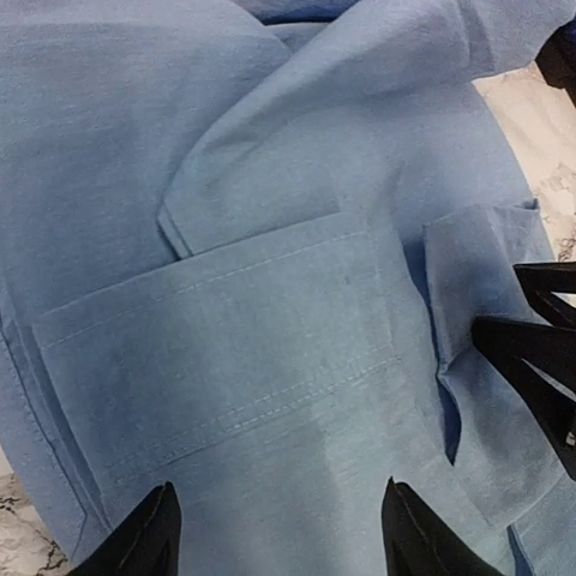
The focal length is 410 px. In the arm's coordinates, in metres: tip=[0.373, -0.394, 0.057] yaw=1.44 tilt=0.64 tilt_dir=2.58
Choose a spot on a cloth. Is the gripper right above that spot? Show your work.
Cloth: pixel (226, 234)
Spot straight below the gripper: (252, 472)
Offset right in the picture ≈ -0.010 m
Offset up in the picture ≈ 0.075 m
Picture right, in the arm's axes = (cos(yaw), sin(yaw)) = (cos(1.44), sin(1.44)) = (0.130, 0.991)
Picture up, in the arm's axes = (-sin(yaw), cos(yaw)) = (-0.991, 0.130)
Move = offset right * picture right + offset up * picture up = -0.010 * (0.130, 0.991) + 0.075 * (-0.991, 0.130) = (-0.076, 0.000) m
Target = tip + move = (0.373, -0.394) + (-0.076, 0.000) = (0.297, -0.394) m
Distance to move = sqrt((-0.076)^2 + 0.000^2) = 0.076 m
Lined up (within 0.02 m)? 0.076 >= 0.02, so no
